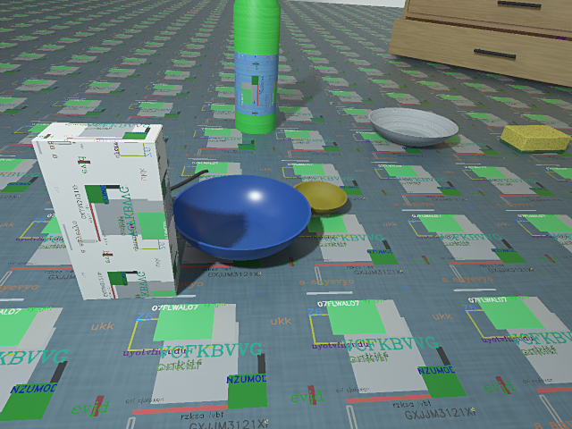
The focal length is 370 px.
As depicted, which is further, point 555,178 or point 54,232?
point 555,178

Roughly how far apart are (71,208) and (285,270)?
22.6 cm

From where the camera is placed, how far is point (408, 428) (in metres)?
0.29

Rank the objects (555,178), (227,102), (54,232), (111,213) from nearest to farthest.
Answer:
(111,213) < (54,232) < (555,178) < (227,102)

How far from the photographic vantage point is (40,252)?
0.43 m

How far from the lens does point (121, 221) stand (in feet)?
1.09

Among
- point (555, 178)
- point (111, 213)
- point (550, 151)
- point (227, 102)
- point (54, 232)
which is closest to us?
point (111, 213)

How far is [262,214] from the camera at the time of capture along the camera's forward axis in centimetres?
51.5

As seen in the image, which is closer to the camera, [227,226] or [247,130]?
[227,226]

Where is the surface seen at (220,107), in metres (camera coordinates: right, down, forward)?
(-0.161, -0.262, 0.918)

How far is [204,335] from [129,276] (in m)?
0.10

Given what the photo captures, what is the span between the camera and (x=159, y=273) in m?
0.37

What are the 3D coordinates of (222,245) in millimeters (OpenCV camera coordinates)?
(-77, 38, 459)

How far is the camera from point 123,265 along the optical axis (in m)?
0.36

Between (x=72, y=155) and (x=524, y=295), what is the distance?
1.559 ft

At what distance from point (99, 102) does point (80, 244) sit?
0.68 meters

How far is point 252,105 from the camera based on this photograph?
752 mm

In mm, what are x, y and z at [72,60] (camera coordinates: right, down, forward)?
(-706, -511, 1241)

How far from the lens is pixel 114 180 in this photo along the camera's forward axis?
31.0 centimetres

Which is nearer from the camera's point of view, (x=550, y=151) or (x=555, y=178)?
(x=555, y=178)

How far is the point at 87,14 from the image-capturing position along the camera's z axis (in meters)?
2.24

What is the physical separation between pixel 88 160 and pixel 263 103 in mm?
501

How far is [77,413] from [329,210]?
0.35 metres
